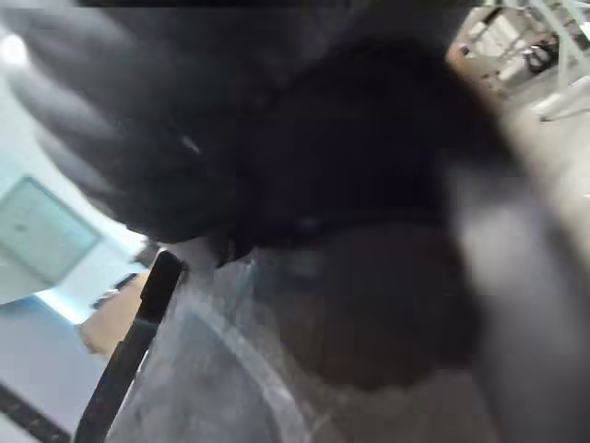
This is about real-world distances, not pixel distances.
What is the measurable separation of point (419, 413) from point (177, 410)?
0.406 feet

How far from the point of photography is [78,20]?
0.311 feet

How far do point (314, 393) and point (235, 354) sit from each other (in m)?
0.049

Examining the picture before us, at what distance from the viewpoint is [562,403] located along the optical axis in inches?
4.24

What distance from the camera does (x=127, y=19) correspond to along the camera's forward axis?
0.095 m

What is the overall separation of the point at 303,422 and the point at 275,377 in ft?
0.079

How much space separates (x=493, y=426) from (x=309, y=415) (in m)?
0.075

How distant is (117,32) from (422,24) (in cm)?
10.9

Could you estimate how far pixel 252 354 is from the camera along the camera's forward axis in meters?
0.160

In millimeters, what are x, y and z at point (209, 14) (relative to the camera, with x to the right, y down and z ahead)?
(-24, -75, 98)

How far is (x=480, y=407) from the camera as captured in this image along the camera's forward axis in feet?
0.392

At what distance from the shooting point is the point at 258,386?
150mm

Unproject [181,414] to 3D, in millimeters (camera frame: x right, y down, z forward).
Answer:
(-54, 97, 158)

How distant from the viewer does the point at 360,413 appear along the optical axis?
0.128m

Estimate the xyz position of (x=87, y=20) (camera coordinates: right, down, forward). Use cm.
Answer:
(-6.4, -7.1, 9.5)

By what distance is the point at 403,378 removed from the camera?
13.1 centimetres

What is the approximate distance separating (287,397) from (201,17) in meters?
0.162

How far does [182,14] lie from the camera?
0.096m
